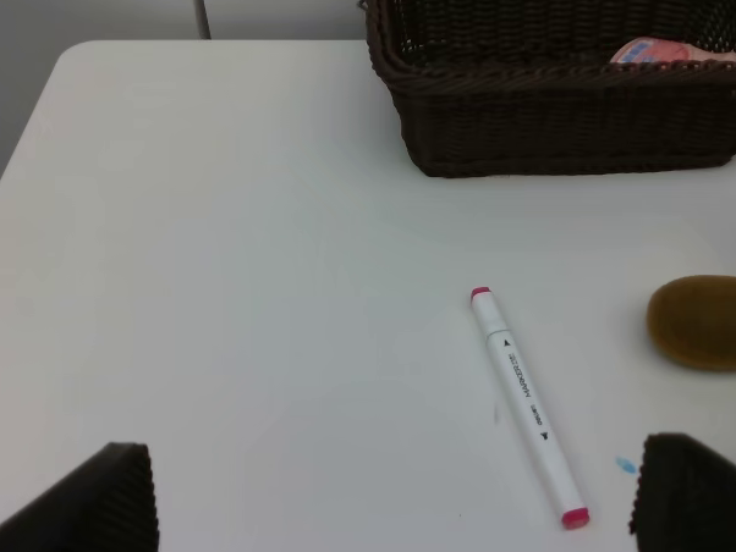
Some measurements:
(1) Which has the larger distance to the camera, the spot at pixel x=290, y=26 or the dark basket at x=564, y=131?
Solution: The spot at pixel x=290, y=26.
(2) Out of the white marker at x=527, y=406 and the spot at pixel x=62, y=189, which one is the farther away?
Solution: The spot at pixel x=62, y=189.
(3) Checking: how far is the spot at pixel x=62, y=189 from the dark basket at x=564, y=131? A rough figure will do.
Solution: 36 centimetres.
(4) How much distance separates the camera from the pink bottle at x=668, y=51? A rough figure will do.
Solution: 60 centimetres.
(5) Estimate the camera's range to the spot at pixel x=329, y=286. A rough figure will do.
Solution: 48 centimetres.
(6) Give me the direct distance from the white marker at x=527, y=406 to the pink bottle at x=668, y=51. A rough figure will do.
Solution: 35 centimetres.
